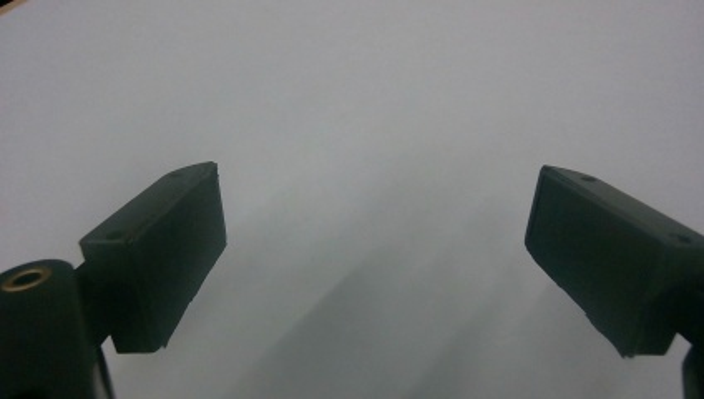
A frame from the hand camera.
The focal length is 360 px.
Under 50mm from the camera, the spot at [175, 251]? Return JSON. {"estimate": false}
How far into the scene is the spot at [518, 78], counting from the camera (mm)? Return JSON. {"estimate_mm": 166}
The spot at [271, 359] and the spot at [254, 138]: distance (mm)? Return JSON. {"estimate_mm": 99}
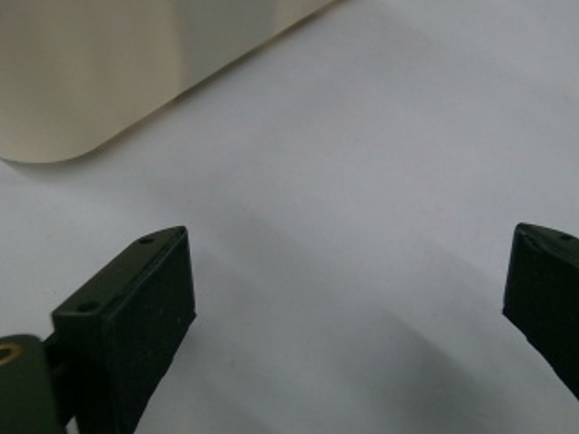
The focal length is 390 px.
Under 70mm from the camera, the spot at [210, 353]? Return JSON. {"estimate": false}
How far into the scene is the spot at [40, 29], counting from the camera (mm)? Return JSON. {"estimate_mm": 90}
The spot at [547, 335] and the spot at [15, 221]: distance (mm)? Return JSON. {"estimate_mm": 141}
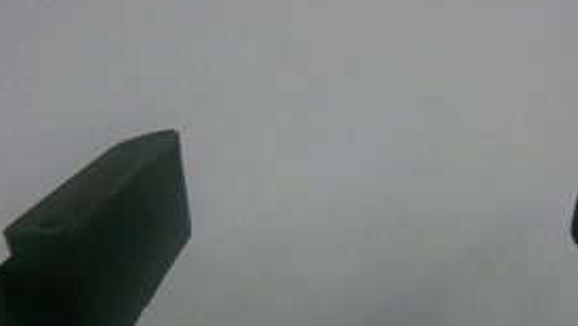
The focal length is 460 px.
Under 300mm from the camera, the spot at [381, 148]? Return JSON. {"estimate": true}
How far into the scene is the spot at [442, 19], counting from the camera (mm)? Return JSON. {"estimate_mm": 224}
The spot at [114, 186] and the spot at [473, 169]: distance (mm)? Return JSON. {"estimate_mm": 124}
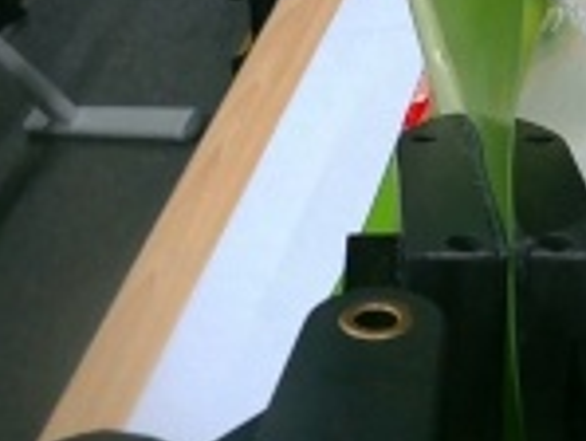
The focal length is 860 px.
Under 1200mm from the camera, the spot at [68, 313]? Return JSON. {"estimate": false}
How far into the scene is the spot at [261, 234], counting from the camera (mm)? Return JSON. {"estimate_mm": 455}
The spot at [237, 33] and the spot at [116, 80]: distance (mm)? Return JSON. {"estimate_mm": 313}
